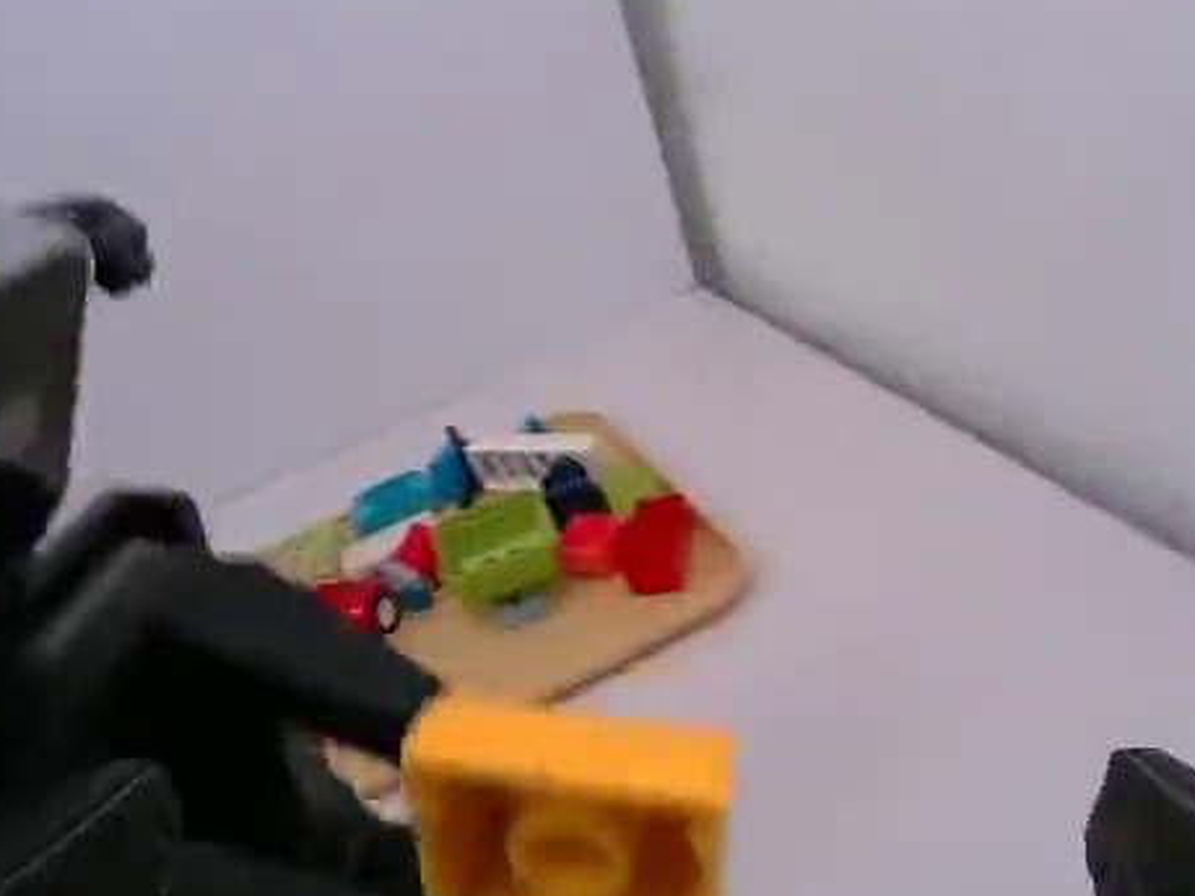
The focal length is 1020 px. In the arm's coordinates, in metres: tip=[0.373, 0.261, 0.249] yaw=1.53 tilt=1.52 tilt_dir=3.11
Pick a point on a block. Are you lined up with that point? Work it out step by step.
Block: pixel (572, 845)
Going straight down, the gripper lands at: (665, 879)
Error right in the image: about -0.010 m
Error up in the image: about 0.006 m
Image right, in the arm's axes = (cos(yaw), sin(yaw)) = (cos(1.53), sin(1.53)) = (0.041, 0.999)
Image up, in the arm's axes = (-sin(yaw), cos(yaw)) = (-0.999, 0.041)
Move = error right * image right + error up * image up = -0.010 * (0.041, 0.999) + 0.006 * (-0.999, 0.041) = (-0.006, -0.010) m
Target = tip + move = (0.373, 0.261) + (-0.006, -0.010) = (0.367, 0.251) m
Distance to move = sqrt((-0.006)^2 + (-0.010)^2) = 0.012 m
Lined up (within 0.02 m)? 0.012 < 0.02, so yes
